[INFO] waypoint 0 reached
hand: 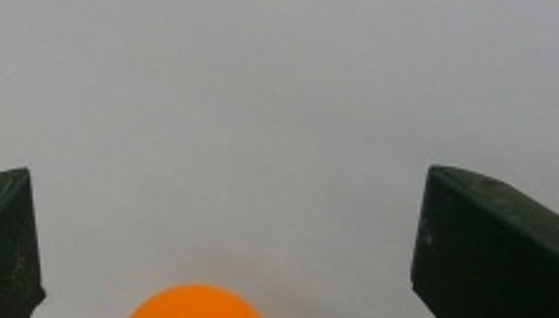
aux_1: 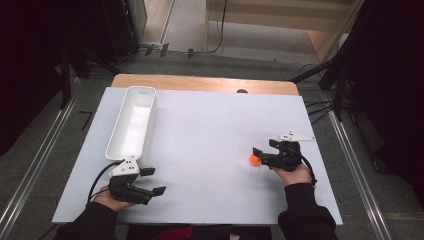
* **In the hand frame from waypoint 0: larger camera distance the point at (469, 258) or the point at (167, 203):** The point at (167, 203).
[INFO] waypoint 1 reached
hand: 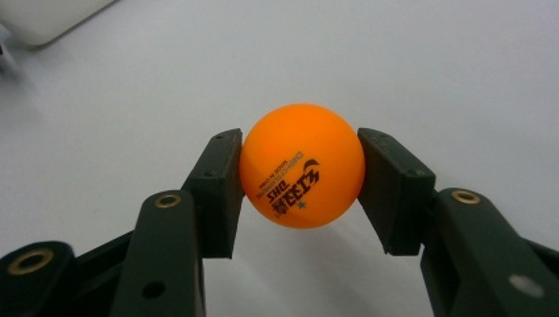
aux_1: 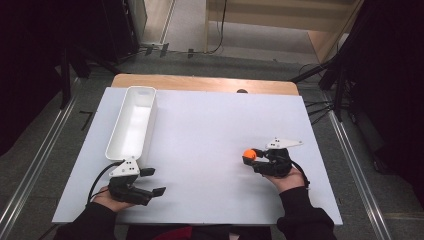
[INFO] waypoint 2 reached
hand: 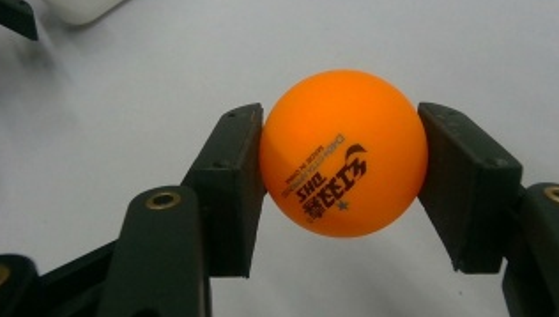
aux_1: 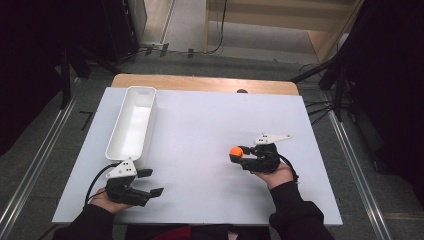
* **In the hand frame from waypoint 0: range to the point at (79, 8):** 24.8 cm.
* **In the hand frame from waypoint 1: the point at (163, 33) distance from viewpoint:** 26.3 cm.
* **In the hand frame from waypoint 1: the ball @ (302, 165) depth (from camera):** 7.9 cm.
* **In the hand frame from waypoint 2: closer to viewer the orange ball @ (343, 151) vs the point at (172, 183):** The orange ball @ (343, 151).
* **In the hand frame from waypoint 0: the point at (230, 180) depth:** 18.5 cm.
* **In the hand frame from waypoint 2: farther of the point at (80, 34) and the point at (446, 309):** The point at (80, 34).
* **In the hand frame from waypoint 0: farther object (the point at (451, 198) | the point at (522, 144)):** The point at (522, 144).
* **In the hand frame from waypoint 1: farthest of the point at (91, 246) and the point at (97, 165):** The point at (97, 165).
